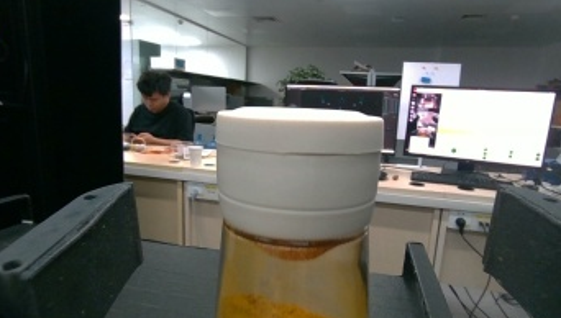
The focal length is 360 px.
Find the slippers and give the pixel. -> No slippers in view, so I can't say.
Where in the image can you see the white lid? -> (x=299, y=176)
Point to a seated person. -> (x=155, y=110)
